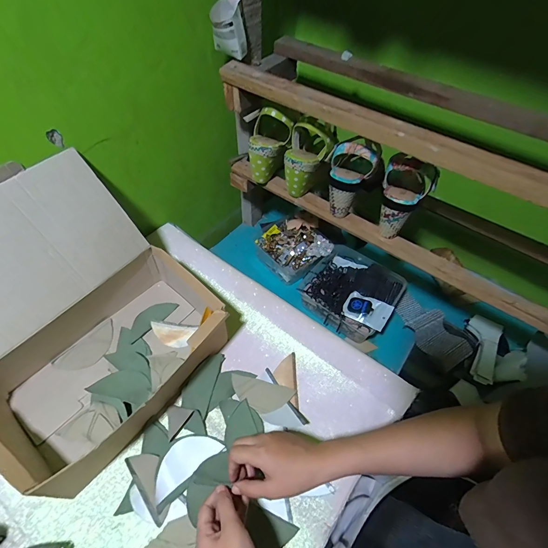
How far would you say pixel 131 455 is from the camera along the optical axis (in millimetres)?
472

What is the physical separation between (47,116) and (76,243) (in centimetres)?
18.4

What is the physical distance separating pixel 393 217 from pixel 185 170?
451 mm

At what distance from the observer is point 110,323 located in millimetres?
594

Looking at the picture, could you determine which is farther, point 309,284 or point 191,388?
point 309,284

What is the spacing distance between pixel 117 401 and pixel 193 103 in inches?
22.27

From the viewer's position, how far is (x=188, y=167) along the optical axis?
712mm

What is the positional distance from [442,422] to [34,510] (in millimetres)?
545

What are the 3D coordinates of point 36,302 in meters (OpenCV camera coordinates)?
(-0.350, 0.042, 0.475)

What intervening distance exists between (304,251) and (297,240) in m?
0.046

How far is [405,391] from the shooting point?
21.14 inches

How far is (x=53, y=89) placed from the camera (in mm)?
449

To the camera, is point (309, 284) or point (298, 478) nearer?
point (298, 478)

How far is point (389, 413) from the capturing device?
522mm

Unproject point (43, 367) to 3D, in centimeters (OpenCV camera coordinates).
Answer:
(-38.7, 15.6, 53.9)

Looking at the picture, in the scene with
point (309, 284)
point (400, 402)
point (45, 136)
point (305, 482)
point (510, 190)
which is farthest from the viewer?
point (309, 284)

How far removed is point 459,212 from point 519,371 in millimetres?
325

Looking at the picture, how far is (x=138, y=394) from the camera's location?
0.512 meters

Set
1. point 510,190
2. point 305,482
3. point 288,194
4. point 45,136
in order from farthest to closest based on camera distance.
1. point 288,194
2. point 45,136
3. point 510,190
4. point 305,482

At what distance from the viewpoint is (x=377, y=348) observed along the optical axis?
2.296ft

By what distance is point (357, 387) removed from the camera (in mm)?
539

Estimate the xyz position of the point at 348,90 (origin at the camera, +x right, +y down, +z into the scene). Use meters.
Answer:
(0.180, -0.444, 0.779)
